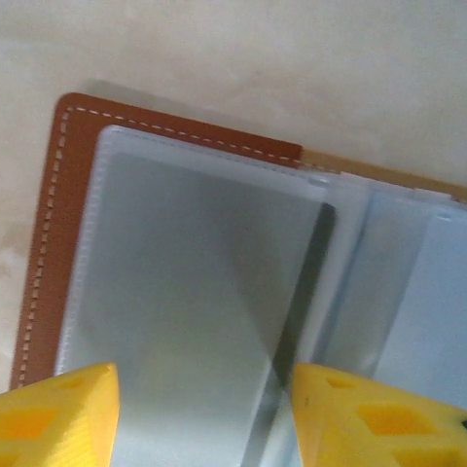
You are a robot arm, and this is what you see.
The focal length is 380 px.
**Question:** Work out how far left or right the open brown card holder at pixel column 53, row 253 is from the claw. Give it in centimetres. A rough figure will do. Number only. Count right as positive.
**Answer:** -4

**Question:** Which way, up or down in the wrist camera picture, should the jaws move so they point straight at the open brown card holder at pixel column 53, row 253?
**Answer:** up

